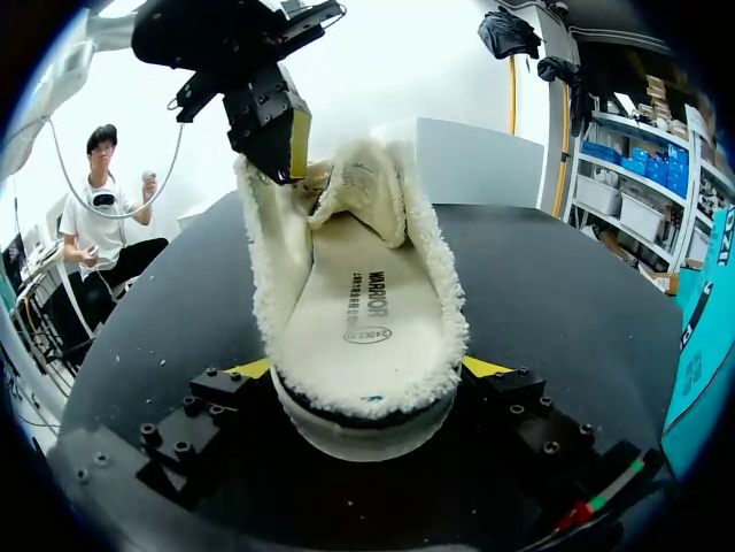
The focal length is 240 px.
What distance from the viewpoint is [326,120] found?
121.1 cm

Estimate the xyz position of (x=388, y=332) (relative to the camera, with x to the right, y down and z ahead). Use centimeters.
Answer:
(0.6, 2.2, 8.8)

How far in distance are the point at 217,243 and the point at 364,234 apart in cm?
20.7

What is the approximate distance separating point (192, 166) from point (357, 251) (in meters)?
1.638

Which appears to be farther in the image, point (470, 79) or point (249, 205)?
point (470, 79)

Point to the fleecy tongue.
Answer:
[357, 184]

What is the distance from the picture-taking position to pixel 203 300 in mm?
156

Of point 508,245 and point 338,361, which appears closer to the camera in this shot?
point 338,361

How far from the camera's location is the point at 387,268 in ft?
0.472

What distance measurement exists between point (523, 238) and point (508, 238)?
0.086 ft

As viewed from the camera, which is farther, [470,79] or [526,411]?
[470,79]

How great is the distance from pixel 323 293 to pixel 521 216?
1.238 feet

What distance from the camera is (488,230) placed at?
280 millimetres

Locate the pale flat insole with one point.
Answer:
(368, 312)

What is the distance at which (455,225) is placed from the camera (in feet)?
0.951

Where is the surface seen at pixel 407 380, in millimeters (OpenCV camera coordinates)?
(10, 30, 62)

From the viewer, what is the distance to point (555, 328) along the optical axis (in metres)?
0.130

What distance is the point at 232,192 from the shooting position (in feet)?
1.852

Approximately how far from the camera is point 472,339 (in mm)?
129
